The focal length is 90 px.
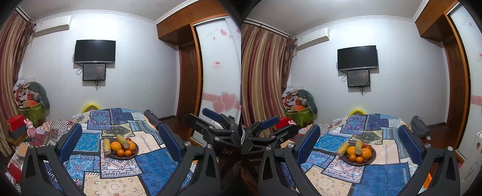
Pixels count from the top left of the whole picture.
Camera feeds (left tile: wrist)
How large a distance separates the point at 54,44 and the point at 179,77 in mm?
2995

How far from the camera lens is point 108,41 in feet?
4.759

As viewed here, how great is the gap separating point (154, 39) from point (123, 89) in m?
1.396

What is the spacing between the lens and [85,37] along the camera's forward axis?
1369mm

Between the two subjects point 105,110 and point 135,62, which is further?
point 135,62

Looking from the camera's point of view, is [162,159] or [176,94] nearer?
[162,159]

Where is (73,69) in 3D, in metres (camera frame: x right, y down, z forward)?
(-0.838, -0.482, 1.432)

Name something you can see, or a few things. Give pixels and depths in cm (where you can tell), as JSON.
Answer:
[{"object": "television", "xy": [95, 51], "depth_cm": 142.4}, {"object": "green box", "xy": [32, 111]}, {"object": "dark round plate", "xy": [135, 152], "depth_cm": 42.7}, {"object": "patchwork cloth", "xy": [120, 170], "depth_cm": 30.0}, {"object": "wooden door", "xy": [188, 84], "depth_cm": 180.8}]

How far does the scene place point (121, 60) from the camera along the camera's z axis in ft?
5.390

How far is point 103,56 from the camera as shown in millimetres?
1479

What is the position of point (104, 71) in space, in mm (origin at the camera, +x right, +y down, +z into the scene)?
(-272, -436, 1527)

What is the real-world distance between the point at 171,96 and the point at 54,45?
2923 mm

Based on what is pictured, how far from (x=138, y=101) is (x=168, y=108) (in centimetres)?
95.4

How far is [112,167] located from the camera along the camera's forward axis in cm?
31.2

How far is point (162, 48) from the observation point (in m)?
1.850

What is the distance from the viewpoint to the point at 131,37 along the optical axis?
5.292 feet

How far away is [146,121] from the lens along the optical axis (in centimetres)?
86.2

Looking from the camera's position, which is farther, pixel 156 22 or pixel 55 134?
pixel 156 22
